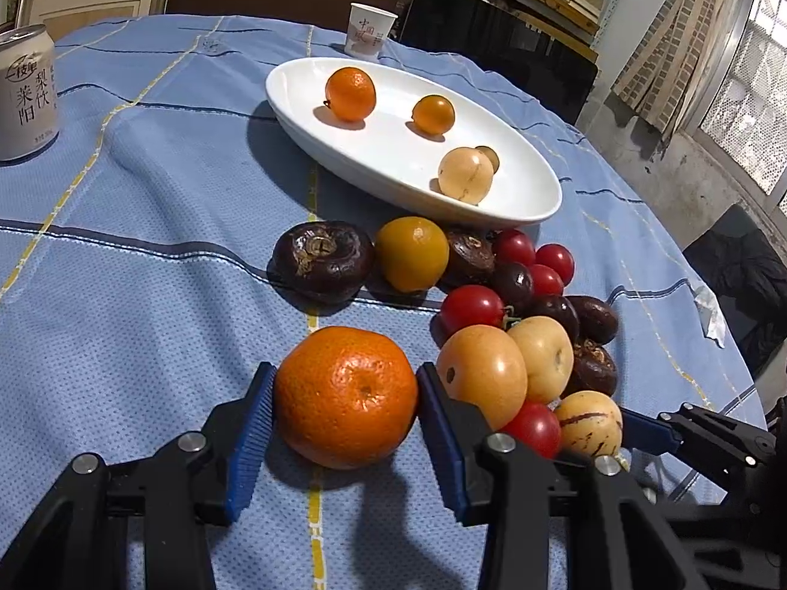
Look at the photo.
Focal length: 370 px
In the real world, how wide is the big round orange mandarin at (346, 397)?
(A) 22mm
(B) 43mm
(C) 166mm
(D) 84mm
(B) 43mm
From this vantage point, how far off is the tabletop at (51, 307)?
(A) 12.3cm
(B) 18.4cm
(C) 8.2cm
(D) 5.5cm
(A) 12.3cm
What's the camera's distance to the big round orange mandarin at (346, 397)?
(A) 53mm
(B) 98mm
(B) 98mm
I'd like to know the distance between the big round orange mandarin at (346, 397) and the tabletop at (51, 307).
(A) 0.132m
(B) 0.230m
(A) 0.132m
